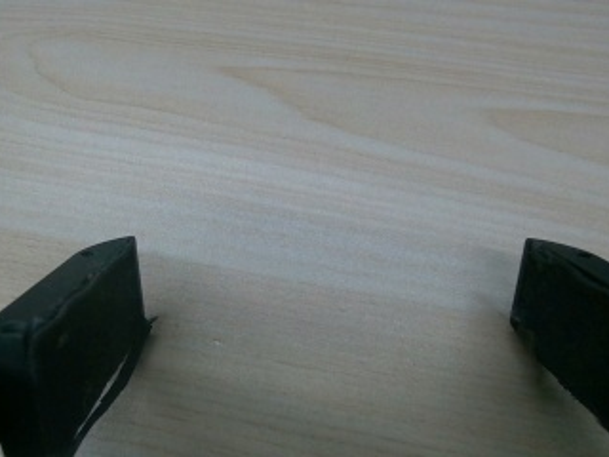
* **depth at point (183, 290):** 105 millimetres
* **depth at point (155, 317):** 102 millimetres
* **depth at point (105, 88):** 136 millimetres
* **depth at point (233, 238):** 112 millimetres
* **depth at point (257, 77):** 140 millimetres
